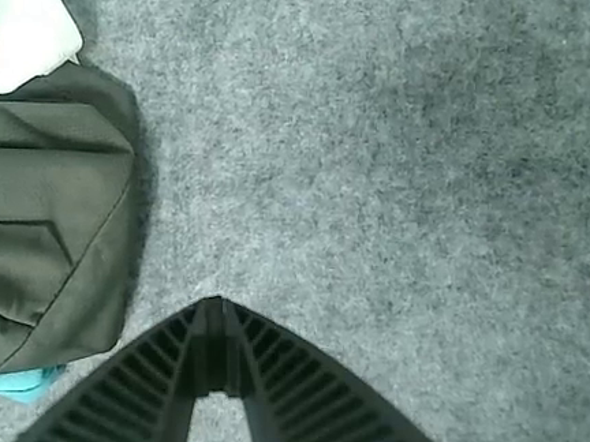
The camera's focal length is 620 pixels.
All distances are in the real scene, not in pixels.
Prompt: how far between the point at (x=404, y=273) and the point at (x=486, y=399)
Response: 2.1 inches

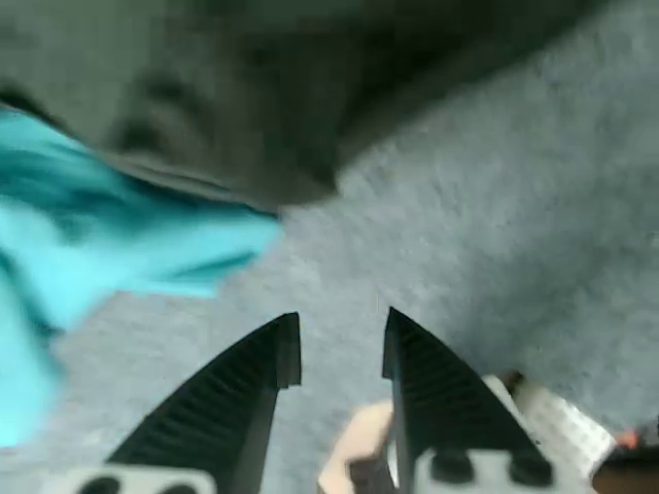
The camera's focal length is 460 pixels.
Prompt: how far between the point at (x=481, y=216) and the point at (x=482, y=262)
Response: 0.8 inches

